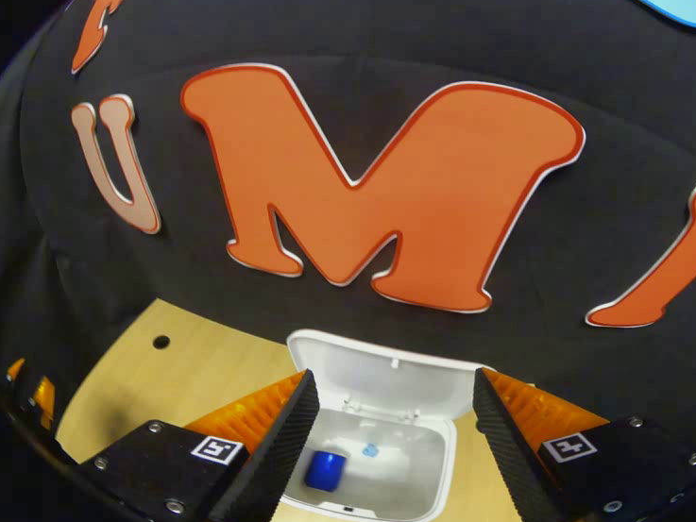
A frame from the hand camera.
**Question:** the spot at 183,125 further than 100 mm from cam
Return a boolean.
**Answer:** True

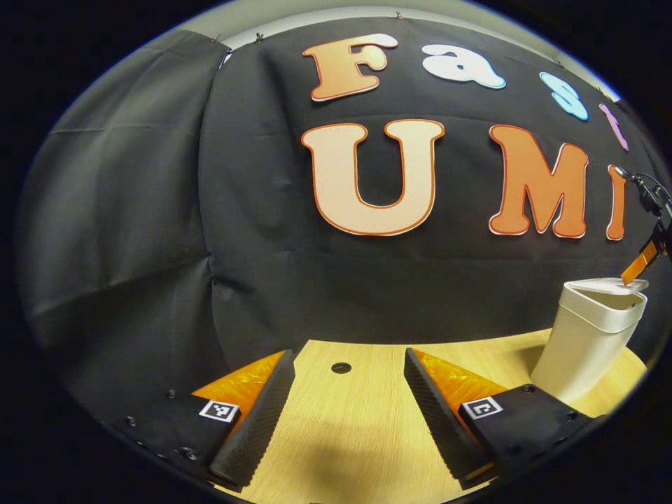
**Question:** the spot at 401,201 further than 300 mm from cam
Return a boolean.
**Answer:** True

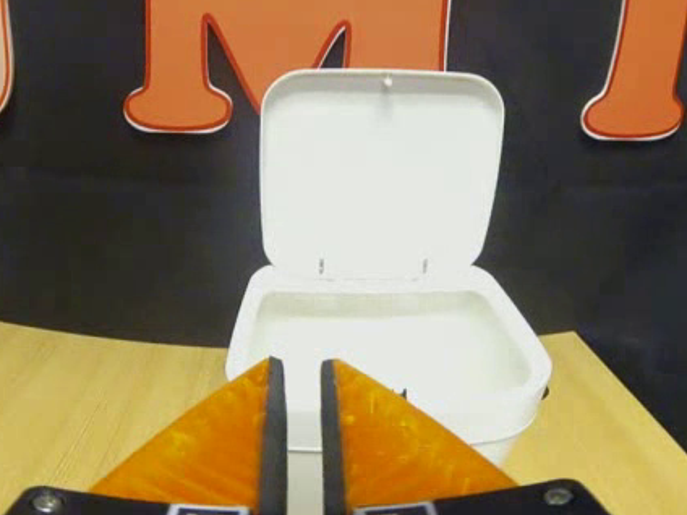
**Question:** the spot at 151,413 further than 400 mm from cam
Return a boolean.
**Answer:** True

